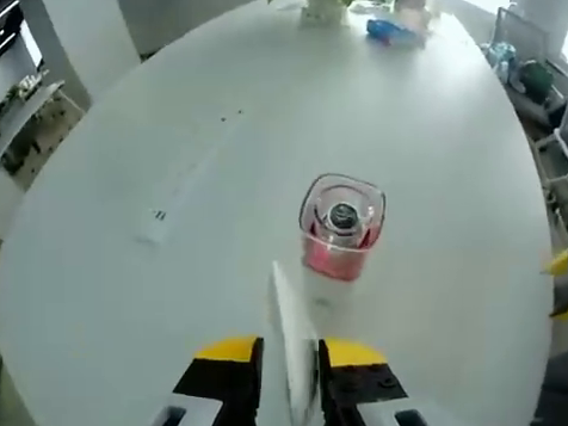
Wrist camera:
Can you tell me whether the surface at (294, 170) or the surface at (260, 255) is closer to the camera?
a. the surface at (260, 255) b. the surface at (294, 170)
a.
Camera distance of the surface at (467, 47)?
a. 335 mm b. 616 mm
b.
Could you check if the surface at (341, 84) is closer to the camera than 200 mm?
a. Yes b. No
b.
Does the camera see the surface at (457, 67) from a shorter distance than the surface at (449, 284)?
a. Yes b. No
b.
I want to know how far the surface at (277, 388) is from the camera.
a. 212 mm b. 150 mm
a.
